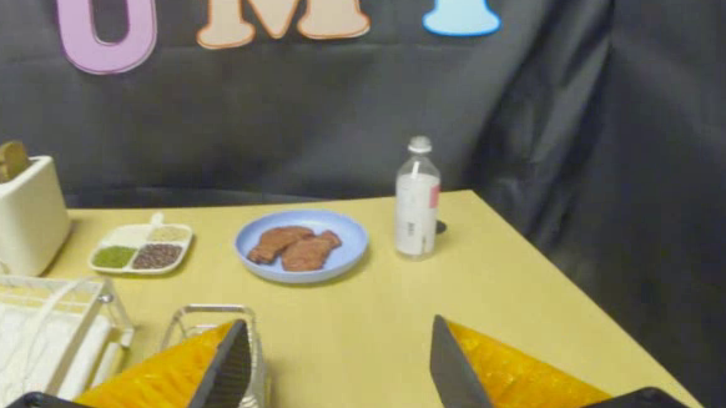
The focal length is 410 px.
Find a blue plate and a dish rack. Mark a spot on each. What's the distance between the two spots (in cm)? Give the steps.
Blue plate: pixel (317, 220), depth ≈ 70.0 cm
Dish rack: pixel (56, 336), depth ≈ 37.2 cm
Offset across the image ≈ 34.0 cm
Depth offset = 70.0 - 37.2 = 32.8 cm
Straight-line distance = √(offset across the image² + depth offset²) = √(34.0² + 32.8²) = 47.2 cm
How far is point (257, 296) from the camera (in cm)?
52.3
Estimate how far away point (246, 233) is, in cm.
65.3
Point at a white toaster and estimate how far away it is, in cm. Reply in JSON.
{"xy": [11, 213], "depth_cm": 46.1}
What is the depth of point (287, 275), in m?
0.538
